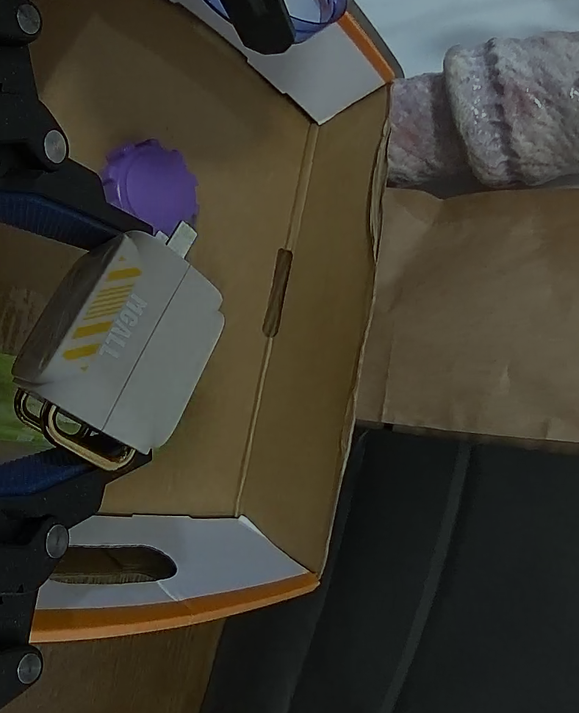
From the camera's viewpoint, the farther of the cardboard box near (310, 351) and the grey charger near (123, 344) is the cardboard box.
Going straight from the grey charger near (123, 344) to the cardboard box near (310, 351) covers 17.8 centimetres.
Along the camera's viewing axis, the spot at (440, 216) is 34.5 centimetres out.
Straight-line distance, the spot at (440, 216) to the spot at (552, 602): 29.2 centimetres.
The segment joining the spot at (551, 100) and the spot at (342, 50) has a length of 15.6 centimetres.
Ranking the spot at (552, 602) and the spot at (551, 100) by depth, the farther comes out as the spot at (551, 100).
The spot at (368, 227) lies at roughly 25.6 centimetres from the camera.
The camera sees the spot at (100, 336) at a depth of 8.4 centimetres.
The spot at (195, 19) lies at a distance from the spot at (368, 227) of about 16.8 centimetres.
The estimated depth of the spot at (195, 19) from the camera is 21.2 centimetres.
